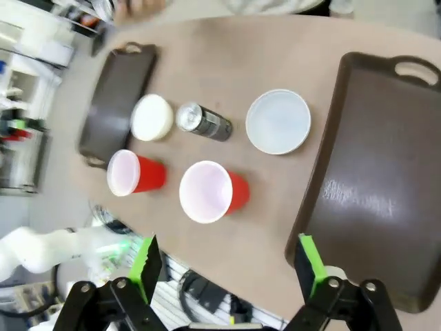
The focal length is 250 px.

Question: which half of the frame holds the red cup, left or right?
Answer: left

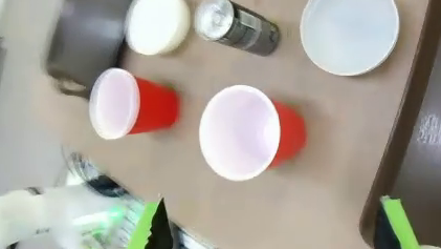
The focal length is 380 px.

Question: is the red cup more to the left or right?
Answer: left

